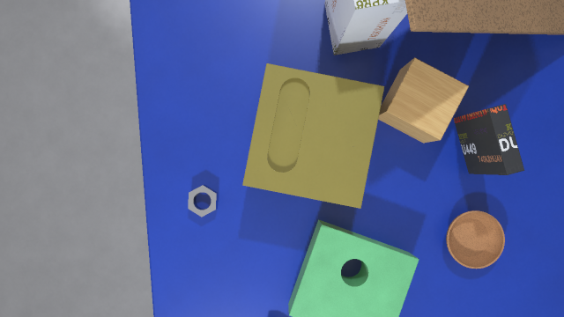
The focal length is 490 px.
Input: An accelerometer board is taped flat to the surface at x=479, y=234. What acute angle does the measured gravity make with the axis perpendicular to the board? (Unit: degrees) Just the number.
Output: 0
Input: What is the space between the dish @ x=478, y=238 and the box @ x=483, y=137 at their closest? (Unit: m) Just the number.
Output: 0.034
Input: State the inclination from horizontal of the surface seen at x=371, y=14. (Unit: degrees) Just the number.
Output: 90
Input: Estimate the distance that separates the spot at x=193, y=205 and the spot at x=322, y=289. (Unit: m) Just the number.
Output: 0.139
